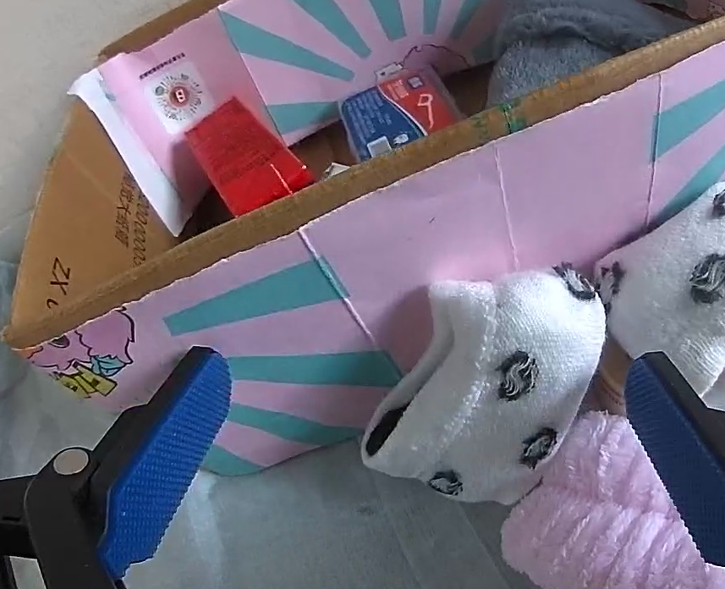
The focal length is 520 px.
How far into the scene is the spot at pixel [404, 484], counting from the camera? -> About 17.0 centimetres.
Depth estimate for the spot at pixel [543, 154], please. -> About 10.8 centimetres.
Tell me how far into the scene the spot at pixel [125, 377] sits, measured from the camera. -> About 12.7 centimetres.
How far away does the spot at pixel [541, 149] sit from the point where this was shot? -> About 10.6 centimetres.
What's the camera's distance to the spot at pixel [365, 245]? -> About 11.4 centimetres.
